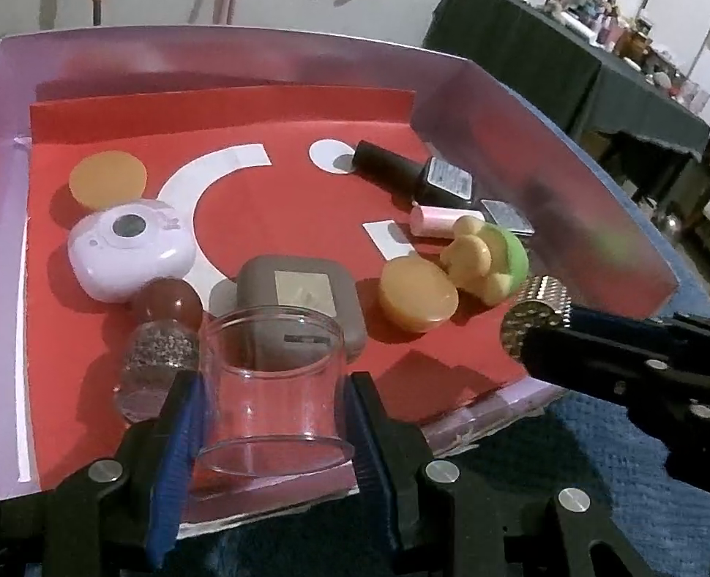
(1) Looking at this photo, what's the depth of pixel (219,263)?
Solution: 19.3 cm.
(2) I'd like to know which is nearer the camera: pixel (546,77) or pixel (657,220).
Solution: Pixel (546,77).
(3) Can you tell how far pixel (199,234) is from the camera?
Solution: 20.0 cm.
(4) Which one is less deep in the scene, pixel (82,272) or pixel (591,444)?
Solution: Pixel (82,272).
(5) Tell me how far into the scene pixel (300,521) sits, measured from the camera.
Solution: 13.7 cm.
